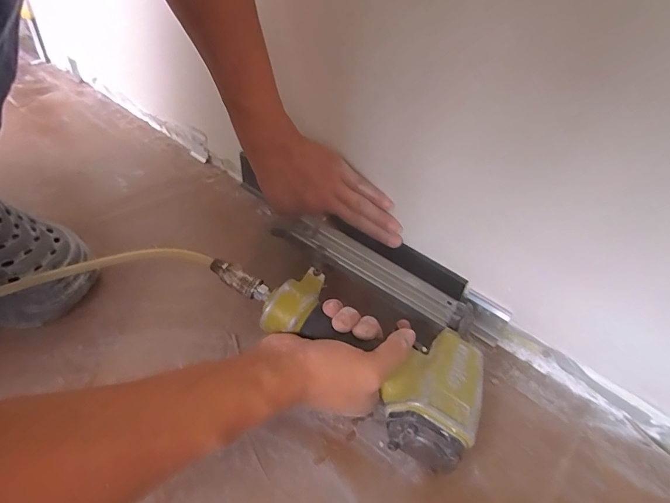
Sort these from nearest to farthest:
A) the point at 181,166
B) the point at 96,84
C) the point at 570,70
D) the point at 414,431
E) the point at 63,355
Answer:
the point at 414,431 → the point at 570,70 → the point at 63,355 → the point at 181,166 → the point at 96,84

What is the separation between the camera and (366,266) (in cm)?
41.8

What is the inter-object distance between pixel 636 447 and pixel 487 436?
136 millimetres

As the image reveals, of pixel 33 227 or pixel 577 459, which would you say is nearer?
pixel 577 459

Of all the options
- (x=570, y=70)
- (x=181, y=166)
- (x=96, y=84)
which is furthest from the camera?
(x=96, y=84)

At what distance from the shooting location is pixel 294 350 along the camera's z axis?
0.31 meters

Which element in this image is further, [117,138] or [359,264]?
[117,138]

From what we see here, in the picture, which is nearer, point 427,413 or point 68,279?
point 427,413

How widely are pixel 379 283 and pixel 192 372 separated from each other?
21.1 cm

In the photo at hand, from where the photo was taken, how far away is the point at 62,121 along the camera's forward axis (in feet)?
2.61

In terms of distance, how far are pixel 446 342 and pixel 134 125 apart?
2.460 ft

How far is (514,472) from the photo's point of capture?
1.095 feet

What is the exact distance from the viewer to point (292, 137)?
17.05 inches

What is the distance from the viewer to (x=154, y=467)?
22.7 centimetres

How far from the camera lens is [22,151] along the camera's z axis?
691 millimetres

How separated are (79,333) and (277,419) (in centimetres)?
22.8

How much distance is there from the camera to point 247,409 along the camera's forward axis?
10.55 inches

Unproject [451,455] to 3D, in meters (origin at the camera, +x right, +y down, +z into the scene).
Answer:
(0.086, 0.151, 0.292)

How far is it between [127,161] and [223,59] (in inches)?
15.40

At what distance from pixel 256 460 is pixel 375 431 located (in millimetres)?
105

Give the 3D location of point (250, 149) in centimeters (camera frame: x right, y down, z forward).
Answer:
(-9.3, -11.2, 43.3)

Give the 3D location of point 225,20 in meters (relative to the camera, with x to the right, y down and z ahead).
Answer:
(-0.105, -0.220, 0.377)

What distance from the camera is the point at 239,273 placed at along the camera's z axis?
36.3 cm
